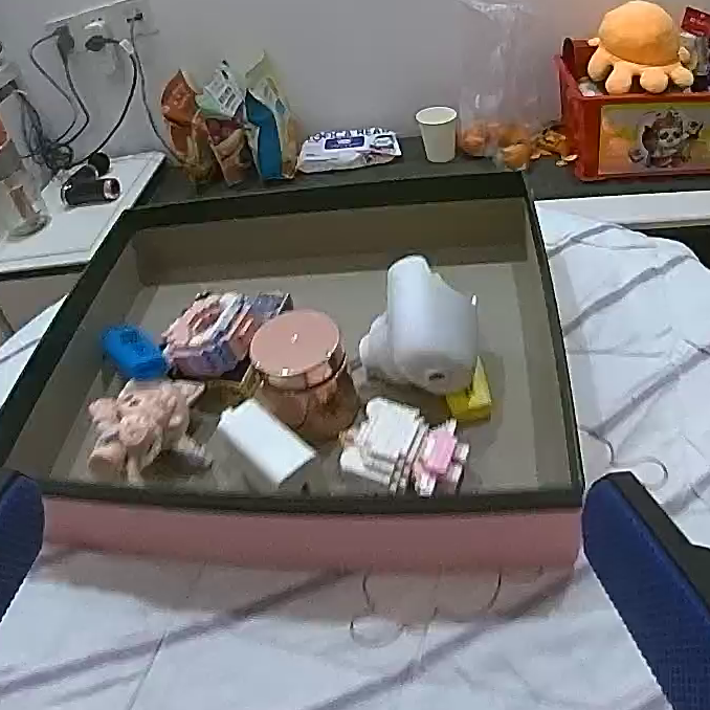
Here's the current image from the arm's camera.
From the look of it, the rose-gold jar is 11.8 inches from the camera.
For the rose-gold jar, the width is 1.7 inches.
